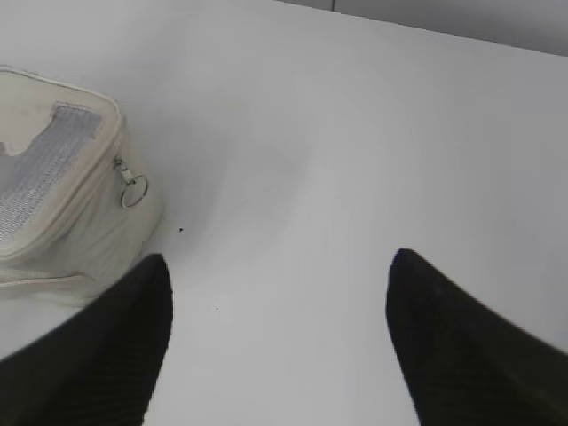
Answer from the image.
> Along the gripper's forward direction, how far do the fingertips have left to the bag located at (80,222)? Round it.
approximately 0.16 metres
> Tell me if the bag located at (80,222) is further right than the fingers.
nope
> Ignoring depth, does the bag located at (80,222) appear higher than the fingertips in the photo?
yep
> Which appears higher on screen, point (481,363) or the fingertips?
the fingertips
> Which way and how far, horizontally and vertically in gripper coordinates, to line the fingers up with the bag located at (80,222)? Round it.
left by 0.13 metres, down by 0.06 metres
